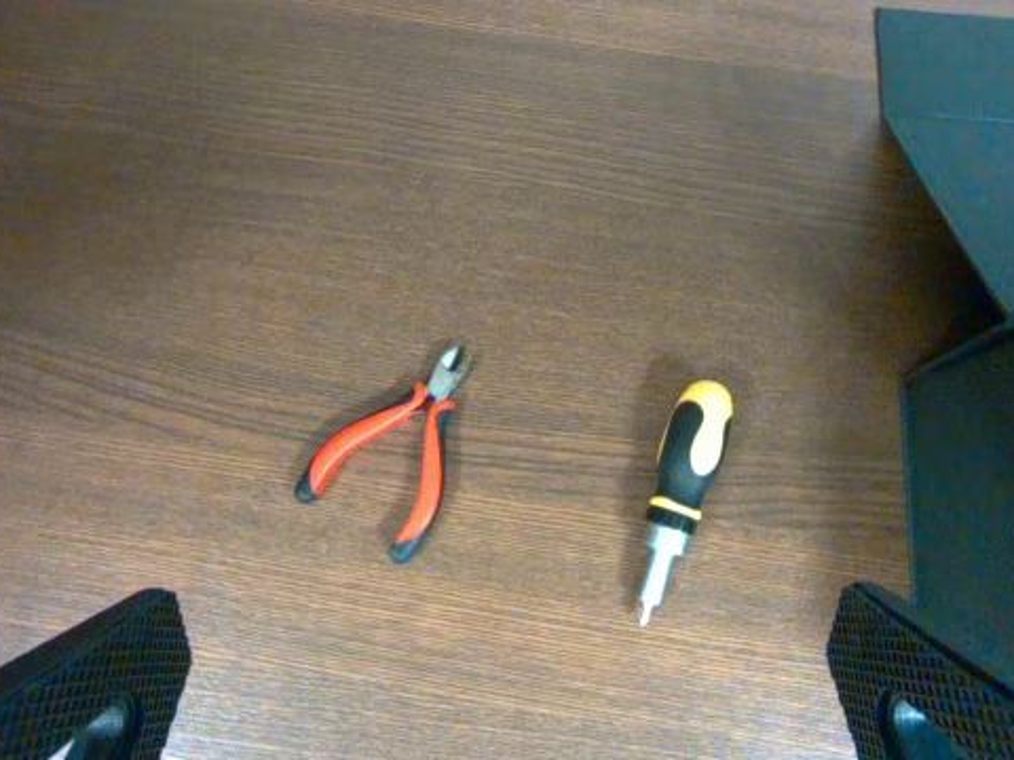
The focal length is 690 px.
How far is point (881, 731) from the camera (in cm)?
8.4
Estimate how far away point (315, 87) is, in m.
0.409
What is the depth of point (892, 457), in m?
0.351
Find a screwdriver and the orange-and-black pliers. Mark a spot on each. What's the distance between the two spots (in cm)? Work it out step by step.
Screwdriver: pixel (691, 450), depth: about 32.1 cm
Orange-and-black pliers: pixel (429, 397), depth: about 34.7 cm
Difference in the image plane: about 12.8 cm
Depth difference = 34.7 - 32.1 = 2.6 cm
Distance = sqrt(difference in the image plane^2 + depth difference^2) = sqrt(12.8^2 + 2.6^2) = 13.1 cm
